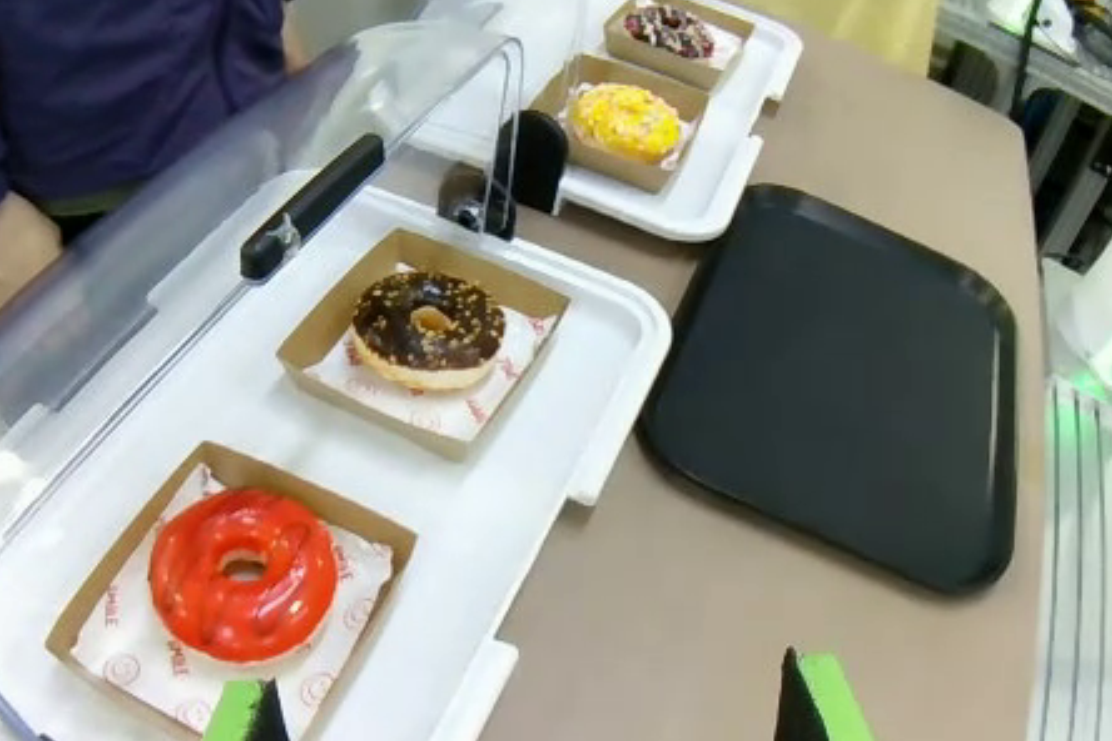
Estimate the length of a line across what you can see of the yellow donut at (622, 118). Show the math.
Physical span: about 9.1 cm
Edges: (577, 103), (679, 137)
Apparent span = sqrt((679 - 577)^2 + (137 - 103)^2) = 108 px
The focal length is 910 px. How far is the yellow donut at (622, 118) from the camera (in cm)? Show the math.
Depth = focal length * physical span / apparent span = 910 * 9.1 / 108 = 76.7 cm
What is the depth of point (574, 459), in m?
0.531
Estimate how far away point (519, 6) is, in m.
0.624
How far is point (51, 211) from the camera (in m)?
0.649
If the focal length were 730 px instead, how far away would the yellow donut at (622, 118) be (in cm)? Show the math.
Depth = focal length * physical span / apparent span = 730 * 9.1 / 108 = 61.5 cm
